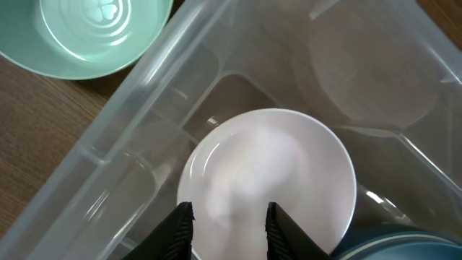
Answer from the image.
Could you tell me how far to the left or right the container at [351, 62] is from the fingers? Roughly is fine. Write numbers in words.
eleven centimetres to the right
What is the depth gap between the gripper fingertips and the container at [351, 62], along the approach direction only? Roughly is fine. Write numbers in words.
fifteen centimetres
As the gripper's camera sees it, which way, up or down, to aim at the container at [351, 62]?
up
